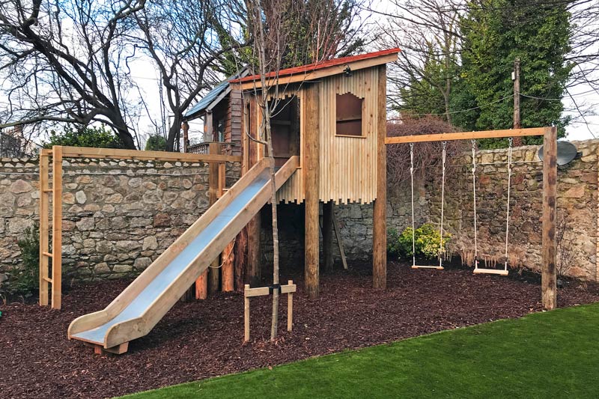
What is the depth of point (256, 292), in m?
5.160
